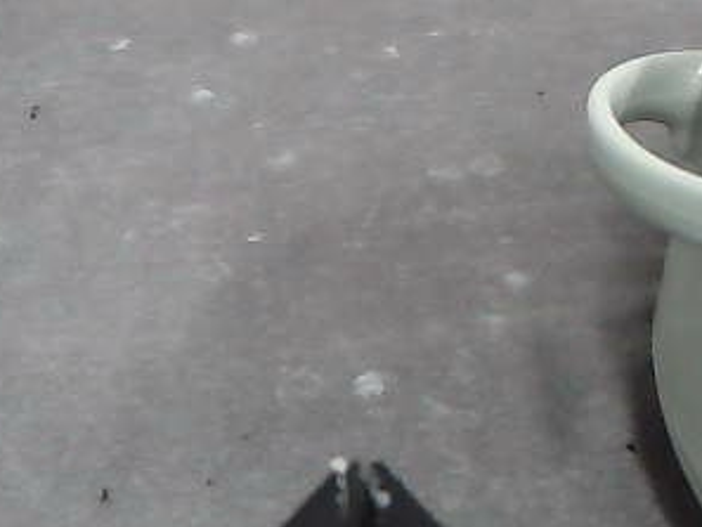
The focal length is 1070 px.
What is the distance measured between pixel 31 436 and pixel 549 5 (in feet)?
1.254

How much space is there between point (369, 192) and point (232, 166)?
0.062 meters

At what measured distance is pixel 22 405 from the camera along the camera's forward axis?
32.4 centimetres

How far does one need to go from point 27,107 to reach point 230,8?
145mm

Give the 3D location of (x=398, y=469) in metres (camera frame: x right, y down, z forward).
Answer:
(0.013, 0.057, 0.295)

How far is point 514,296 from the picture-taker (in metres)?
0.359

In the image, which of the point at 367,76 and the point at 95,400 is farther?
the point at 367,76

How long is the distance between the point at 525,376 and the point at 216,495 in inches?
3.96

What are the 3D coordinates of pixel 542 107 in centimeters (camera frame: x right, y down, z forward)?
(8.5, -6.9, 47.7)

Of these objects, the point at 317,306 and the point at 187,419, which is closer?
the point at 187,419

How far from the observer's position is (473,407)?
31.5 cm

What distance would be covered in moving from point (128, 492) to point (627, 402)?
0.475ft

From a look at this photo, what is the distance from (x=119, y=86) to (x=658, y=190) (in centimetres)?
37.9

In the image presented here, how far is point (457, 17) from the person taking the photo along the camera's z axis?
0.572 metres

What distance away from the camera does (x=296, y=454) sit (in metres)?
0.302

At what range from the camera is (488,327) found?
34.6 centimetres

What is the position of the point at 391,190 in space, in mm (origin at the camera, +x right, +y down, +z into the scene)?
(16, -29, 423)

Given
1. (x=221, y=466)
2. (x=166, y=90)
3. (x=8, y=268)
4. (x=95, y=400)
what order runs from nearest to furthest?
(x=221, y=466), (x=95, y=400), (x=8, y=268), (x=166, y=90)

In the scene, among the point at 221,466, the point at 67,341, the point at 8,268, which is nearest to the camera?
the point at 221,466

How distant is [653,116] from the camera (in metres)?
0.226

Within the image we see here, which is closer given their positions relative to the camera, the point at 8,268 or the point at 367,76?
the point at 8,268

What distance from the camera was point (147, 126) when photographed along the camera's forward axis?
0.478 metres

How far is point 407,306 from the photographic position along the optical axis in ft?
1.176
